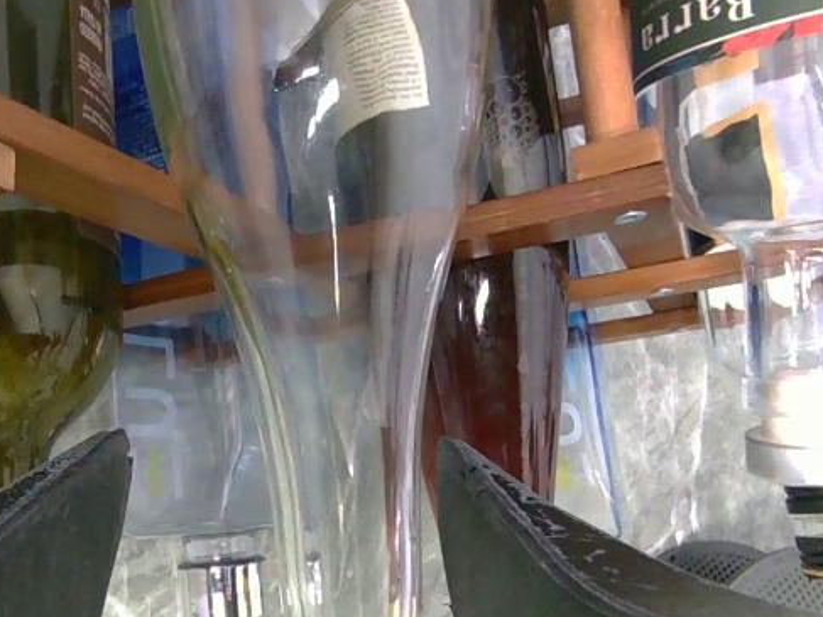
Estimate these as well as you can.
Operator: If a printed copy of the photo were rotated by 180 degrees once, where would the grey perforated disc at (773, 580) be, left or right?
A. right
B. left
Robot: B
Operator: Pulled directly away from the camera, would the dark label at (717, 5) lead the way ahead of the grey perforated disc at (773, 580)?
A. yes
B. no
Robot: B
Operator: Suppose the grey perforated disc at (773, 580) gets nudged to the left in the picture; would it end up more centred?
A. no
B. yes
Robot: B
Operator: To push the dark label at (717, 5) off the nearer of the photo's left and right edges, which side of it do I poke, right or left?
A. right
B. left
Robot: B
